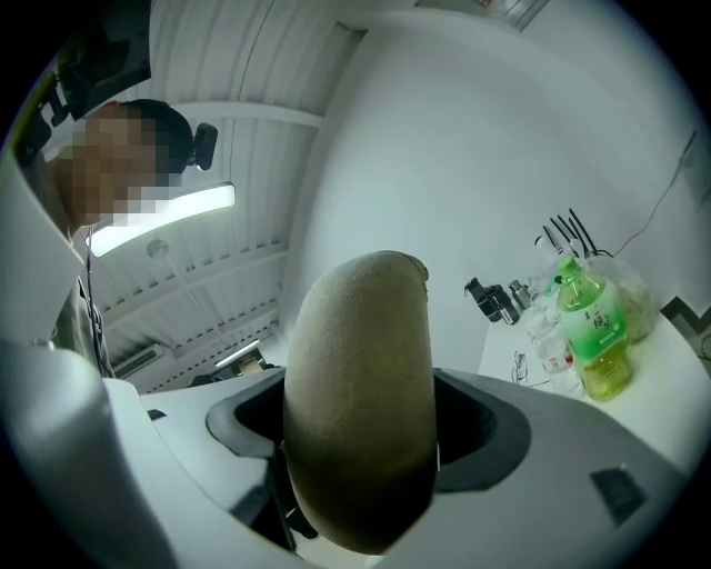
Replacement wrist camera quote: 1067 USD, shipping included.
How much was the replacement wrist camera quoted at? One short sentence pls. The replacement wrist camera was quoted at 1067 USD.
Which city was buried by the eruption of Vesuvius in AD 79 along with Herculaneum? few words Pompeii, in Roman Italy
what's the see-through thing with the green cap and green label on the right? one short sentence It's a plastic drink bottle.
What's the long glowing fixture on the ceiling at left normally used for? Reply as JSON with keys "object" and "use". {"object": "ceiling light", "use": "lighting the room"}
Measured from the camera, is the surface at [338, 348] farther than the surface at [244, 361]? no
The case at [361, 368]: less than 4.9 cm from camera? no
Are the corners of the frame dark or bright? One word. Dark
